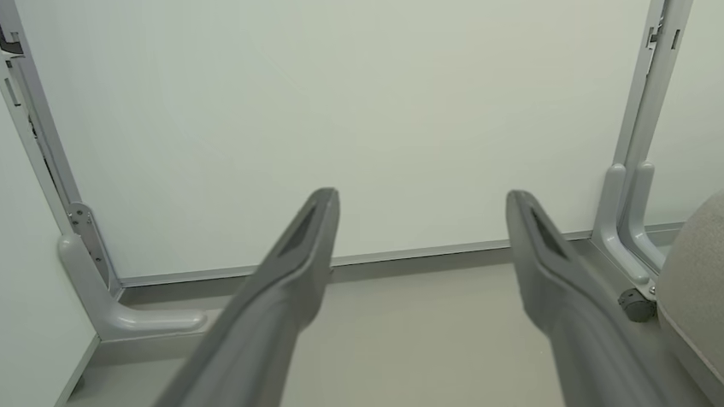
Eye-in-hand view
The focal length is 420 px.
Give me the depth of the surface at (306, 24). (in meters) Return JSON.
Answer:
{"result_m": 0.614}
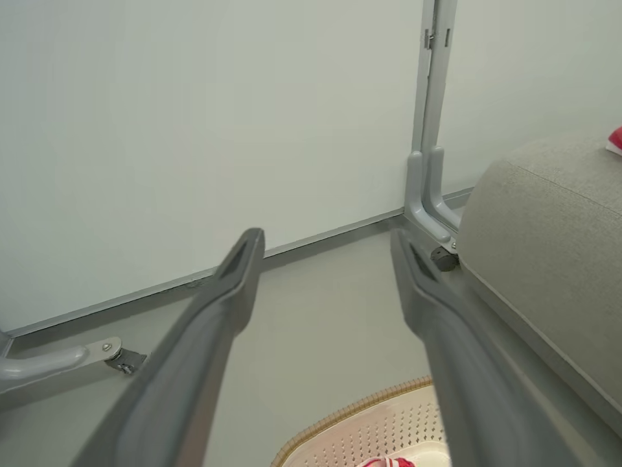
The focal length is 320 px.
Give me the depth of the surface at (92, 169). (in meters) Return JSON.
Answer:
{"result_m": 0.531}
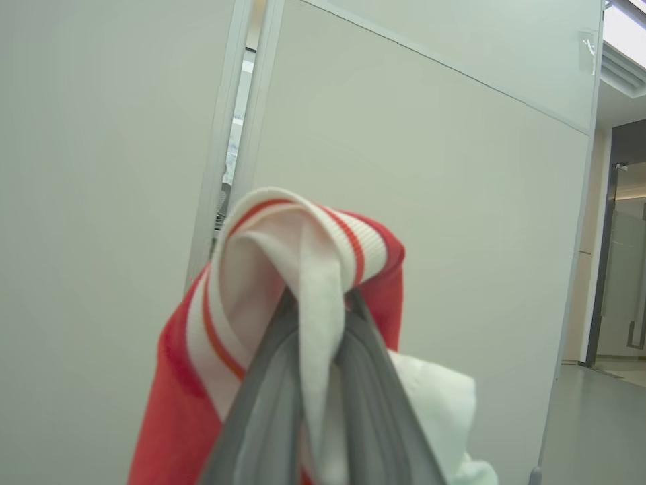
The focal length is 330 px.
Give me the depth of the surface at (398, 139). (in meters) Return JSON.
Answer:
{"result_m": 0.752}
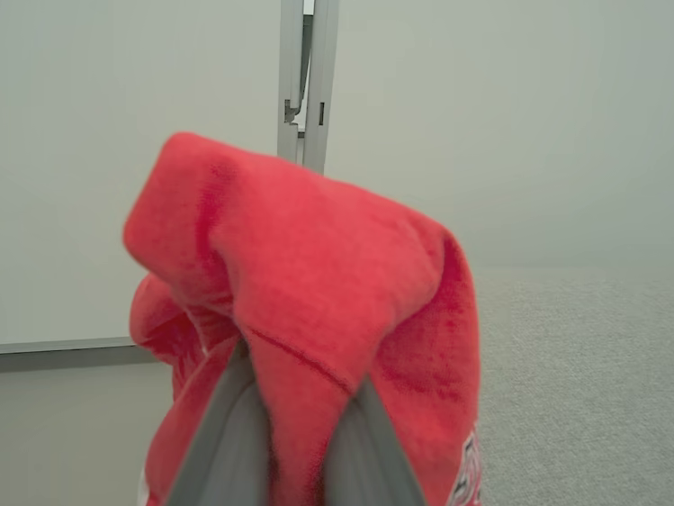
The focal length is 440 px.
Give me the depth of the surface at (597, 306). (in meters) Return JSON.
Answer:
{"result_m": 0.464}
